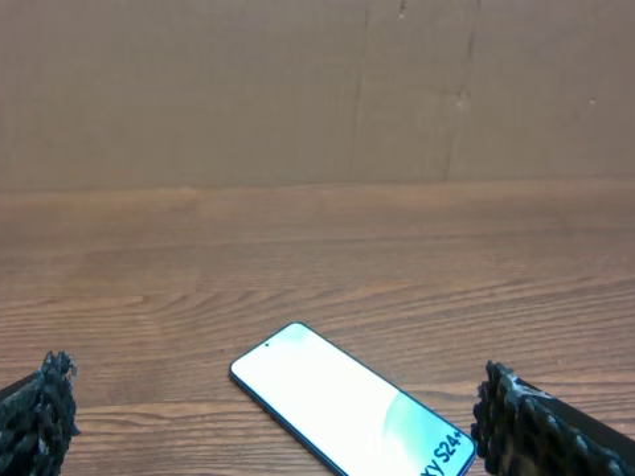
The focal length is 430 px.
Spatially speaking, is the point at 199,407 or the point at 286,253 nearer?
the point at 199,407

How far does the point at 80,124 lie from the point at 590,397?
0.62 m

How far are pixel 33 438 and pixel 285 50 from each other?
546 mm

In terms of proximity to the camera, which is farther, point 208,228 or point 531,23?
point 531,23

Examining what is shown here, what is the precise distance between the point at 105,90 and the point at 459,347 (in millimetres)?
509

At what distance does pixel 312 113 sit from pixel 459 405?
1.370ft

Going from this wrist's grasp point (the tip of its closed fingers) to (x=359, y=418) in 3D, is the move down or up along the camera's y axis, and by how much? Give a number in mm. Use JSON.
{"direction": "down", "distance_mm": 82}

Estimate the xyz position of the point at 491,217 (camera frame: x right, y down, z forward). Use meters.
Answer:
(0.217, -0.026, 0.560)

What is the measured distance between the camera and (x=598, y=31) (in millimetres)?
598

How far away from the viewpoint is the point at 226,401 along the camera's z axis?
0.29 meters

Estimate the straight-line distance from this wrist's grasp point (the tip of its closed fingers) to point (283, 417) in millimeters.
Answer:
200

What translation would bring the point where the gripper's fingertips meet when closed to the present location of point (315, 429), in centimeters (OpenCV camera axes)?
(0.7, 8.6, 17.5)

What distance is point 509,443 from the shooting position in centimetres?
8.9

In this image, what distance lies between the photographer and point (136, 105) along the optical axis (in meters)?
0.55

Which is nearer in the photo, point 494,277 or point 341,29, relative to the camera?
point 494,277

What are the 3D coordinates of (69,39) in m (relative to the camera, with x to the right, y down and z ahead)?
(-0.303, -0.244, 0.497)

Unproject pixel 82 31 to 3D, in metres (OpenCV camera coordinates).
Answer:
(-0.285, -0.252, 0.496)

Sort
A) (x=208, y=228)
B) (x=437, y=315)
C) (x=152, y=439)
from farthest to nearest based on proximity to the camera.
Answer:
(x=208, y=228), (x=437, y=315), (x=152, y=439)

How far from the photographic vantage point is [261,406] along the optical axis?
0.953ft

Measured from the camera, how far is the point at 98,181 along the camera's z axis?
58.6 centimetres

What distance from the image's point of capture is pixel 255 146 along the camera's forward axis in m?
0.60

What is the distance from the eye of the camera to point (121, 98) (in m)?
0.54

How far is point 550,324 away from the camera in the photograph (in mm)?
385

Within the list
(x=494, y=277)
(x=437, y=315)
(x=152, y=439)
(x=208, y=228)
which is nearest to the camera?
(x=152, y=439)

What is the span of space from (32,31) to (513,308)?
2.012ft

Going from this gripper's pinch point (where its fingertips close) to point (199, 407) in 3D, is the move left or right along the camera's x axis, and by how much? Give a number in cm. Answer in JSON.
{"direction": "left", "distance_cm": 7.2}

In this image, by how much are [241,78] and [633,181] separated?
603 mm
